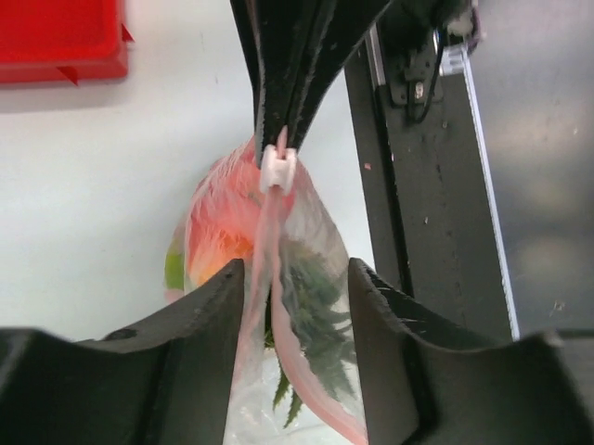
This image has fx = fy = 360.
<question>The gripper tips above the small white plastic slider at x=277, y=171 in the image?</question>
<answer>No.</answer>
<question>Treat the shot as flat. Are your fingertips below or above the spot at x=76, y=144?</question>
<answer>The fingertips appear below the spot at x=76, y=144 in the shot.</answer>
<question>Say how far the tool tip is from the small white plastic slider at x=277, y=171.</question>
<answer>Distance is 1.9 in.</answer>
